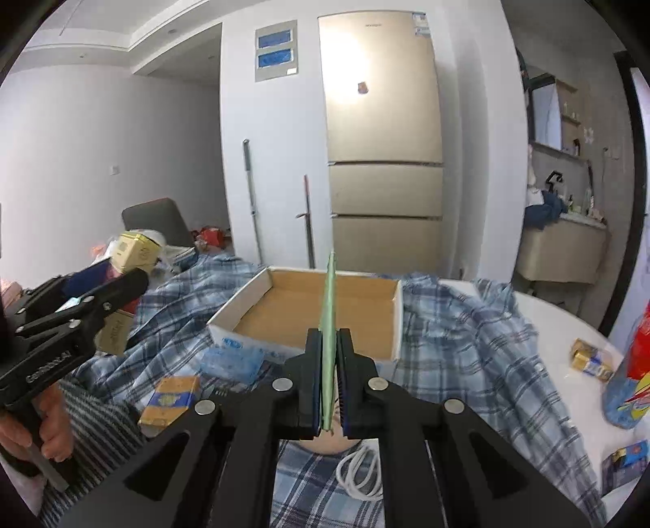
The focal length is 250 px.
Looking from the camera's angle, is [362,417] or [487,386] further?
[487,386]

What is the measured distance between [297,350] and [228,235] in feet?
10.687

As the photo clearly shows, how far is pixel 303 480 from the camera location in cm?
15.1

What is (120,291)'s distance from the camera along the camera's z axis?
117 millimetres

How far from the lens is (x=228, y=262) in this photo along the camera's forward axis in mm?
530

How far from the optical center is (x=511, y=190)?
0.936 meters

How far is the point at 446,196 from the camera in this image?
4.706ft

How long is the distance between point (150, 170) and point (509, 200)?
3.251 metres

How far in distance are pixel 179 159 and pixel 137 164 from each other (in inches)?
25.57

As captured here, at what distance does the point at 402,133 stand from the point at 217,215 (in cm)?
314.4

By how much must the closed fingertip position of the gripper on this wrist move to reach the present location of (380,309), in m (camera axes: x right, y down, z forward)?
(0.088, 0.024, 0.260)

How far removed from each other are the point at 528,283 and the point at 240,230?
2.278 meters

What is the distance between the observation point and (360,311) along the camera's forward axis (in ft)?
1.267

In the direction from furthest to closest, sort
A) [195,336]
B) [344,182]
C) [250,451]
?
[344,182] → [195,336] → [250,451]

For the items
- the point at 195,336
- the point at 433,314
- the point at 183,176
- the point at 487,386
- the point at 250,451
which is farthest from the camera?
the point at 183,176

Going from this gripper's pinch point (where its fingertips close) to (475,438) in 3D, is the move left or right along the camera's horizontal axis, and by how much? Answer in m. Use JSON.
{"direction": "right", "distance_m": 0.040}

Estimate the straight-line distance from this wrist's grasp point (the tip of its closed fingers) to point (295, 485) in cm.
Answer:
14.1

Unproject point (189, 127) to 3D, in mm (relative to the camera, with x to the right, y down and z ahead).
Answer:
(-1784, -1902, 2553)

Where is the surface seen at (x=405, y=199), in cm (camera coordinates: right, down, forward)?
(36.2, -31.9, 103.9)

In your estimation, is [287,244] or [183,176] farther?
[183,176]

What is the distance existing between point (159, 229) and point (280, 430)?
1141 mm

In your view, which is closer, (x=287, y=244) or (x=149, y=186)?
(x=287, y=244)

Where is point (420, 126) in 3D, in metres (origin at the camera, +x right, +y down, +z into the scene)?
(0.413, -0.619, 0.885)

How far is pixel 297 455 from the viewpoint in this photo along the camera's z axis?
0.581ft

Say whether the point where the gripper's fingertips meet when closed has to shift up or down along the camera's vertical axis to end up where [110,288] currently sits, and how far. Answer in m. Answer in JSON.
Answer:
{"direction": "up", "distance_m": 0.026}

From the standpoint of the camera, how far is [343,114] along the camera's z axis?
0.943m

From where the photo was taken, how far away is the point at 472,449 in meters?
0.042
